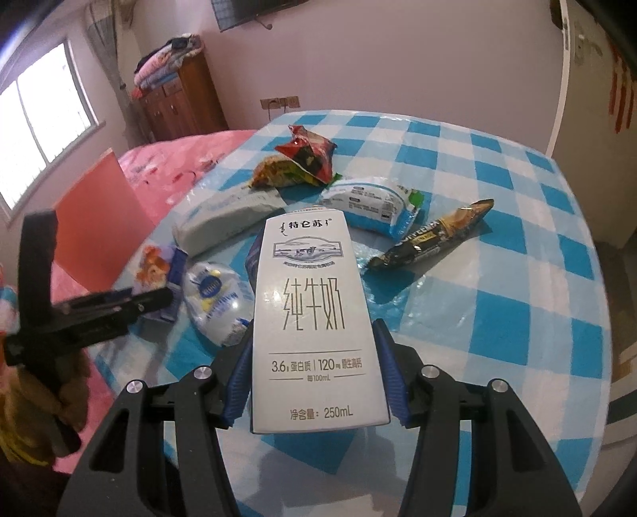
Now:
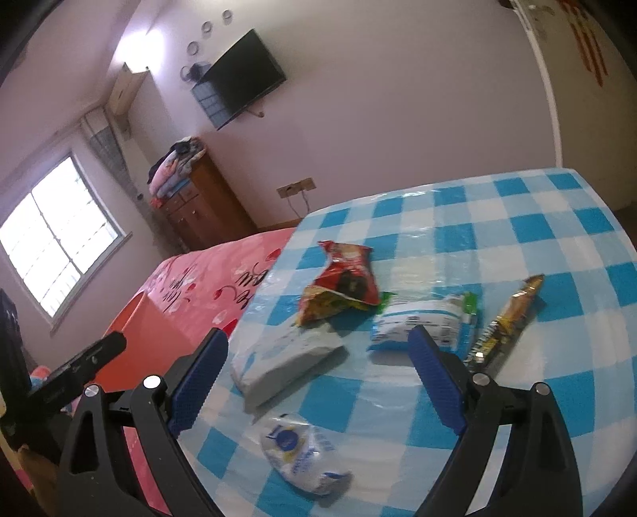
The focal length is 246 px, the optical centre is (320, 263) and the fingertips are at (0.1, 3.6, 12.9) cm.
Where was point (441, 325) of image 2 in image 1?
[384, 198]
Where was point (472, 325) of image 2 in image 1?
[414, 217]
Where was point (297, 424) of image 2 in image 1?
[223, 272]
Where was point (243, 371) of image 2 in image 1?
[185, 222]
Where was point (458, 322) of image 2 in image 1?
[401, 204]
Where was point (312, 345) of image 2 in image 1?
[257, 202]
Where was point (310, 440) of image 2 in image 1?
[232, 287]
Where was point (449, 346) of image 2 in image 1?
[388, 222]
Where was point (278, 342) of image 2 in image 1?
[224, 199]
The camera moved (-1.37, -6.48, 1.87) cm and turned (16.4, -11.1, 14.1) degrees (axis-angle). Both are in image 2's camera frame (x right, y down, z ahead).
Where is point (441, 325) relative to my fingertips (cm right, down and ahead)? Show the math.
Match in image 1: (384, 198)
Lens distortion: too large to triangulate
Depth ≈ 17.8 cm
Right of the camera ≈ 9.8 cm
Down from the camera ≈ 5.0 cm
From the fingertips = (right, down, depth) - fingertips = (9.8, 5.0, 17.8) - (0.1, 3.6, 12.9) = (9.7, 1.4, 4.9) cm
Between the fingers? no
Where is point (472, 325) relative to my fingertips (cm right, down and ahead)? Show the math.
Match in image 1: (414, 217)
Lens distortion: too large to triangulate
Depth ≈ 18.0 cm
Right of the camera ≈ 13.3 cm
Down from the camera ≈ 5.4 cm
From the fingertips = (right, down, depth) - fingertips = (13.3, 5.4, 18.0) - (0.1, 3.6, 12.9) = (13.2, 1.8, 5.1) cm
Between the fingers? no
